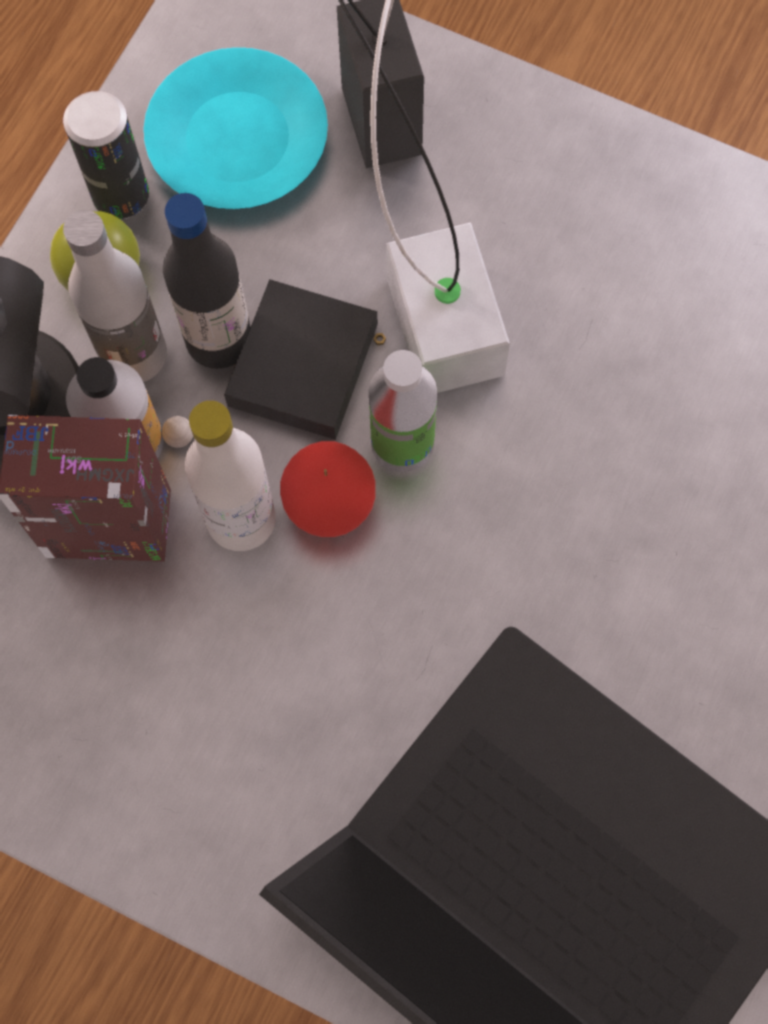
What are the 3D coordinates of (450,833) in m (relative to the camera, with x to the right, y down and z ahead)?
(0.053, 0.256, 1.245)

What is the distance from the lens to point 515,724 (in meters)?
1.272

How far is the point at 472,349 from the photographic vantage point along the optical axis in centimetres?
130.9

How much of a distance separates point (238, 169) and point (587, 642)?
1.772ft

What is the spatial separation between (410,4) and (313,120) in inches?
36.35

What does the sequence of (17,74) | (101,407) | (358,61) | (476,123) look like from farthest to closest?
1. (17,74)
2. (476,123)
3. (358,61)
4. (101,407)

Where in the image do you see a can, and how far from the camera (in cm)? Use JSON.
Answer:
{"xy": [107, 154], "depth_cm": 132.2}

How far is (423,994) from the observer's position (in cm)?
106.1

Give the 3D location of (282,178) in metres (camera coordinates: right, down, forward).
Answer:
(-0.093, -0.305, 1.428)

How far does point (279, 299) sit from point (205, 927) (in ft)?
1.757

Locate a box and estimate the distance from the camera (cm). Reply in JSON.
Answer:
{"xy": [301, 359], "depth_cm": 135.5}

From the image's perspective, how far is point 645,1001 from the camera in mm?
1204

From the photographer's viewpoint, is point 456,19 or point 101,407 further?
point 456,19

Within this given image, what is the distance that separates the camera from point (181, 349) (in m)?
1.390

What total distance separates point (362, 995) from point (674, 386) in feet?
1.902

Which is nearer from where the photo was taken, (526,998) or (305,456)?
(526,998)

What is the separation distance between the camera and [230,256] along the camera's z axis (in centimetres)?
125.3

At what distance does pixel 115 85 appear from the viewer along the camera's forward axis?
1.475 metres

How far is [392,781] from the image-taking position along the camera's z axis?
125.8 centimetres
